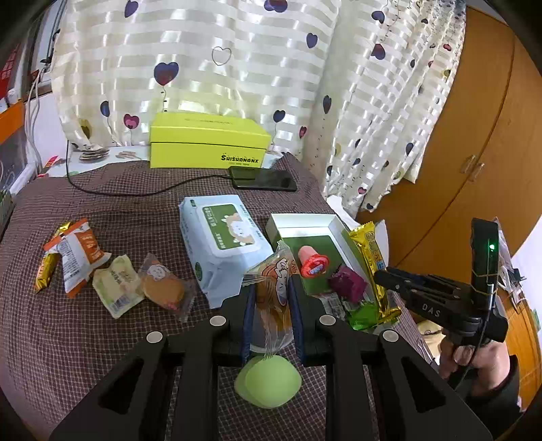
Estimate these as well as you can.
Tell me the distance between the camera and the green packet at (364, 315). Tell me briefly.

255 mm or so.

Which lies at a shorter distance from the camera: the yellow box at (208, 142) or the black phone at (263, 179)? Tell me briefly.

The yellow box is closer.

Could you estimate how far the curtain at (237, 51) is from the camera? Tell me briefly.

Maybe 372 mm.

In three-dimensional space, how far apart are the purple packet at (347, 283) and the black phone at (263, 179)? Tell me briefly.

303 mm or so.

Please tell me whether the red candy at (313, 263) or the pale packet at (117, 282) is farther from the camera. Tell me briefly.

The red candy is the farther one.

Guess how far the purple packet at (347, 283) is from the lens. Tell me briefly.

298 mm from the camera.

